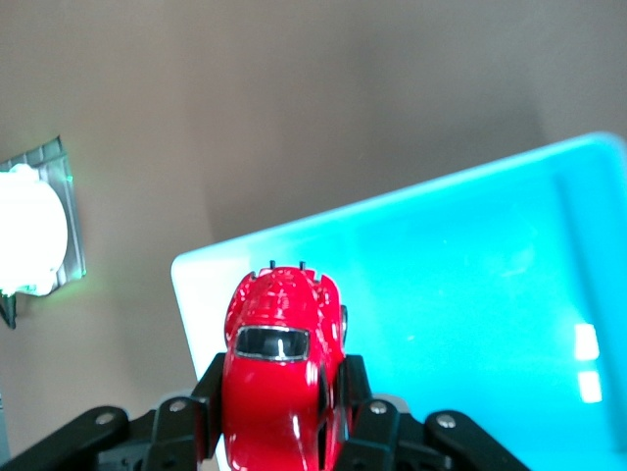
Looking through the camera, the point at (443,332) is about 30.9 cm away.
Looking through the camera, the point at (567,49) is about 25.8 cm away.
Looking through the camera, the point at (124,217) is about 45.1 cm away.
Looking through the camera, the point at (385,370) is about 33.2 cm away.
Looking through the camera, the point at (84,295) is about 49.2 cm away.
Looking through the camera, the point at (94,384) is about 49.4 cm away.
